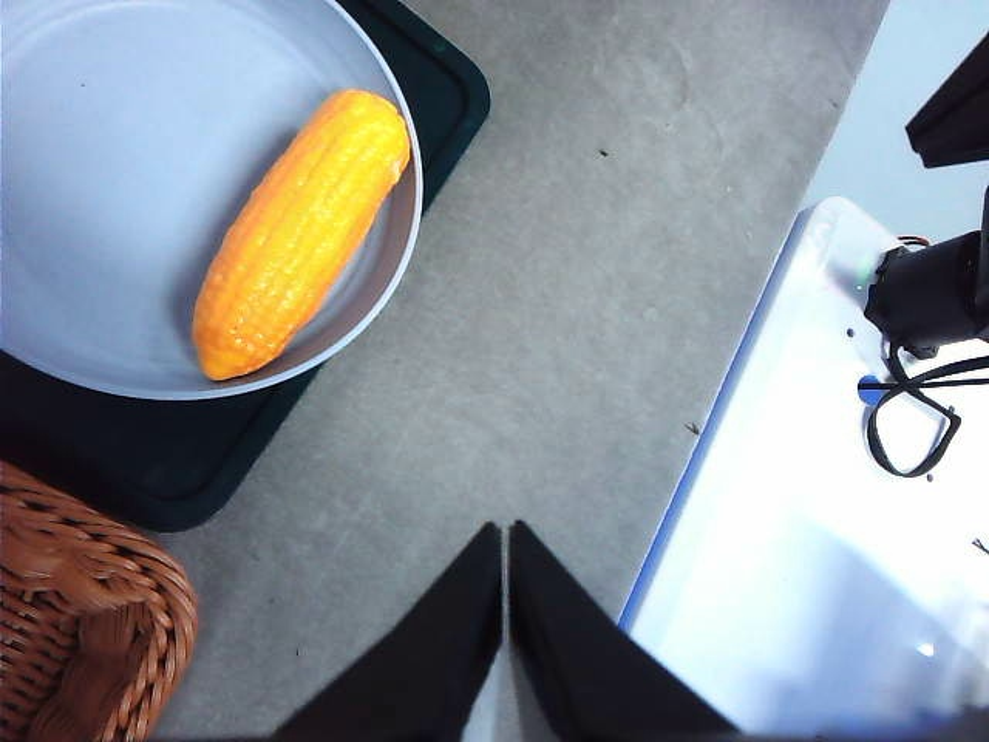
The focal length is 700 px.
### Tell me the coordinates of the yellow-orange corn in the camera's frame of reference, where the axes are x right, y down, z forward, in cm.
(-8.1, -6.3, 28.5)

